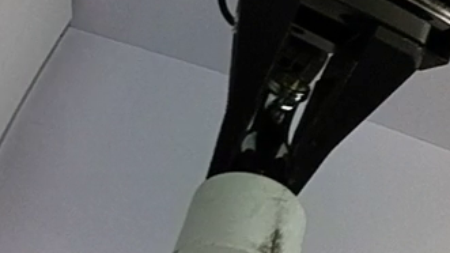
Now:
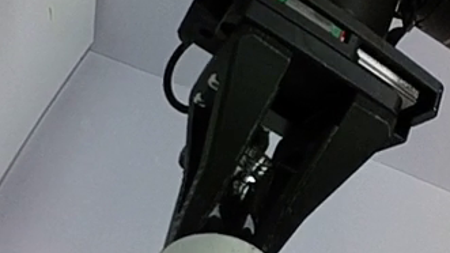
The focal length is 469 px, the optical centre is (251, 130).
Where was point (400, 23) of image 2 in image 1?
moved
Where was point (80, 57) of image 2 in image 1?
[59, 35]
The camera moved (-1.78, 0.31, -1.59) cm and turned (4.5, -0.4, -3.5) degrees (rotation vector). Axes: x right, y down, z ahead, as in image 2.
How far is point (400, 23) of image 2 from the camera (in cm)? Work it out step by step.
In image 1: it moved, so can't triangulate
Depth ~ 22.5 cm
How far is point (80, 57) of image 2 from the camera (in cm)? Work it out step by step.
In image 1: (59, 35)
Lens distortion: too large to triangulate
Depth ~ 84.3 cm
